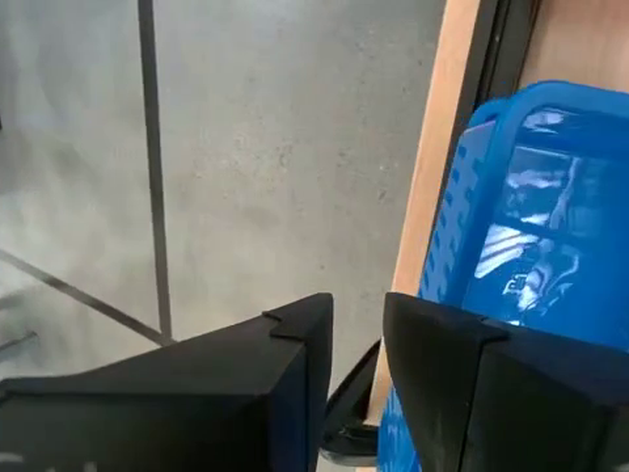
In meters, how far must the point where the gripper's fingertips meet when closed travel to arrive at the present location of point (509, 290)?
0.125

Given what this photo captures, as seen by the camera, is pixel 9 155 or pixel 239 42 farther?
pixel 9 155

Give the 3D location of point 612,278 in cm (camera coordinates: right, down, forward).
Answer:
(13.6, 1.9, 18.9)

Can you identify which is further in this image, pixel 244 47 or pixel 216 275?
pixel 216 275

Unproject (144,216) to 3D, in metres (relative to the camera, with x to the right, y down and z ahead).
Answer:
(-0.687, -0.077, 1.725)

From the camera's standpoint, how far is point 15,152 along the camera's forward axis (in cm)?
225.9

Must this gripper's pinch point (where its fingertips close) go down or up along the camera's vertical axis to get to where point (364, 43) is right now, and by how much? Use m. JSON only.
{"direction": "up", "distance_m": 0.476}

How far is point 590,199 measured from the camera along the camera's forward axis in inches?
7.19

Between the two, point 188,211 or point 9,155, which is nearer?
point 188,211

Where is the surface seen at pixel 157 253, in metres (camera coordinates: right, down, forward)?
(-0.639, 0.072, 1.738)

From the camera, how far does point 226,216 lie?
1451mm

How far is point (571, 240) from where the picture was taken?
0.625ft

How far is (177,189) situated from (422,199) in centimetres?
145.8

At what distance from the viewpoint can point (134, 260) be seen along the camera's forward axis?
6.086ft

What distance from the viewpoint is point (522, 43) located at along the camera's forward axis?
0.185 m

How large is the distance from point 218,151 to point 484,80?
127.5 centimetres

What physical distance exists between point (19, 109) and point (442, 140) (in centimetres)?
250.6

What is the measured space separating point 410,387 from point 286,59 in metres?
1.182

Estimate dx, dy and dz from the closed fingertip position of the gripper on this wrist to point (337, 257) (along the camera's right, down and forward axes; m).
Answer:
(0.056, 0.043, 1.131)

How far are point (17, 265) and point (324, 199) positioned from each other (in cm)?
239.0

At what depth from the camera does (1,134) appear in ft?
7.549

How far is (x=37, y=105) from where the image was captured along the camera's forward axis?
1997 mm

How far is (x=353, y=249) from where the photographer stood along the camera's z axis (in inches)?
47.29

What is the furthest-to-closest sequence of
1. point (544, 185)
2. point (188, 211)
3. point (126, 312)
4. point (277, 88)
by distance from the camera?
point (126, 312) > point (188, 211) > point (277, 88) > point (544, 185)

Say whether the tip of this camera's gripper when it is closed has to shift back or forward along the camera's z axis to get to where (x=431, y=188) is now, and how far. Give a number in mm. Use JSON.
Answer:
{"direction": "forward", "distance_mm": 110}

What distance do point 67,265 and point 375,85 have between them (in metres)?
1.967

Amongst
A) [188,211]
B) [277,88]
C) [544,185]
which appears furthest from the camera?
[188,211]
